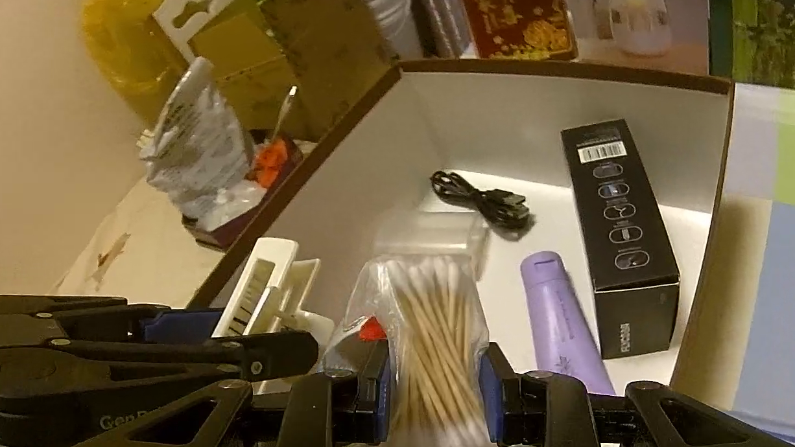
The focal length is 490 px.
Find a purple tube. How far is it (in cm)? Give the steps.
Pixel: (565, 348)
Endpoints: (533, 340), (585, 319)
Span in the image = √((585 − 533)² + (340 − 319)²) = 56 px
True span ≈ 3.4 cm
Depth = focal length × true span / span in the image = 490 × 3.4 / 56 = 29.8 cm
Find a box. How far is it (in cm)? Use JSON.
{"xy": [633, 273], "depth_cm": 22.0}
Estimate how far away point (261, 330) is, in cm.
18.6
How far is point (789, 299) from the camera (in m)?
0.25
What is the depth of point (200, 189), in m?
0.97
